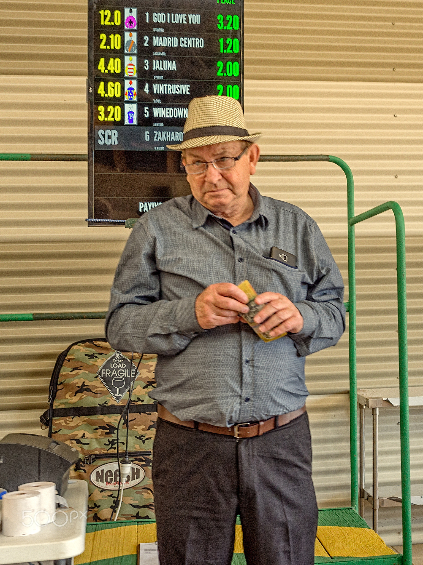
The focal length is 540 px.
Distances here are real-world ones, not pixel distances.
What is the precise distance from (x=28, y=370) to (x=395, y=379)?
2.01 metres

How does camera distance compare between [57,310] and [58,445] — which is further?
[57,310]

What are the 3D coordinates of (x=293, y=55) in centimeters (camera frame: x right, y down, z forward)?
(46, -126, 299)

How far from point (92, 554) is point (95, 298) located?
1226 millimetres

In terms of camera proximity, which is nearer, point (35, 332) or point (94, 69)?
point (94, 69)

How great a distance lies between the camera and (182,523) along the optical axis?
140 centimetres

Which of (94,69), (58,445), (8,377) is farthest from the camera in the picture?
(8,377)

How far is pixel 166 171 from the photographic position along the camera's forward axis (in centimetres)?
240

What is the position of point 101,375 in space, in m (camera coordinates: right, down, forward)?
(-0.53, 0.45, 2.59)

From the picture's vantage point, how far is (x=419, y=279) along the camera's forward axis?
3.08 metres

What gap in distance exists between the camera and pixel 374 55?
121 inches

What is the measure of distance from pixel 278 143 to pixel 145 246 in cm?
172

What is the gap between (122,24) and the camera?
238 centimetres

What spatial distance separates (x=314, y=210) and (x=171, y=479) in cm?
194

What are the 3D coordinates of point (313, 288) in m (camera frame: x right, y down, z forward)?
(0.31, 0.02, 1.61)

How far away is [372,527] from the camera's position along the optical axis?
9.52ft

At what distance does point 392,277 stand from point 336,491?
4.05 ft

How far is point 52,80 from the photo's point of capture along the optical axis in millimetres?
2830

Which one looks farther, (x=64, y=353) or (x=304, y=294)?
(x=64, y=353)

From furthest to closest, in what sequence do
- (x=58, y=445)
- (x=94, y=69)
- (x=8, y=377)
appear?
(x=8, y=377) > (x=94, y=69) > (x=58, y=445)

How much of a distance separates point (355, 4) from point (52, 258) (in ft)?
7.23

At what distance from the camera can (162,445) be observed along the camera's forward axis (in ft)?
4.82

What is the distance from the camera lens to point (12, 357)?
2.80 m
